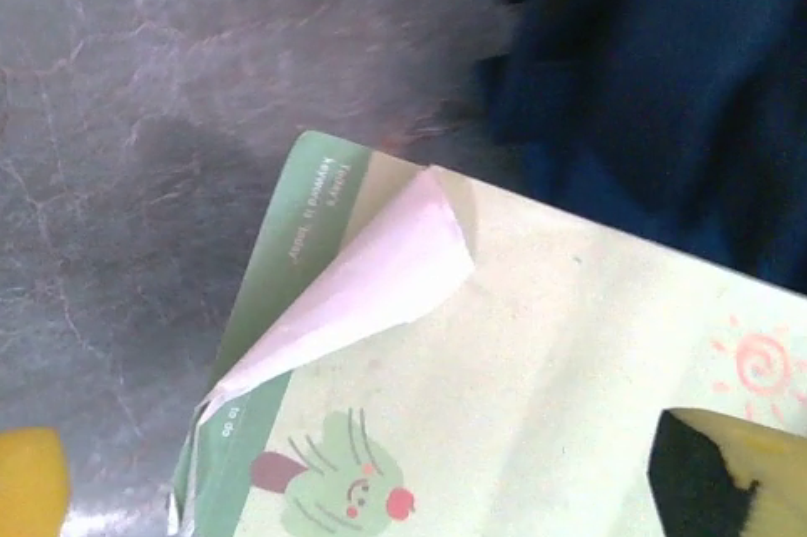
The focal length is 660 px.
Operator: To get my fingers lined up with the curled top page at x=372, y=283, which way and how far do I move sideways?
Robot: right by 0.003 meters
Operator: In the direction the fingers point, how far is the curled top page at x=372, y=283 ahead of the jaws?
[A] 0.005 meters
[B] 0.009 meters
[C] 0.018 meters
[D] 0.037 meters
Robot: D
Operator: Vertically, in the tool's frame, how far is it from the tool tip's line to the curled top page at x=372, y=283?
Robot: up by 0.003 meters
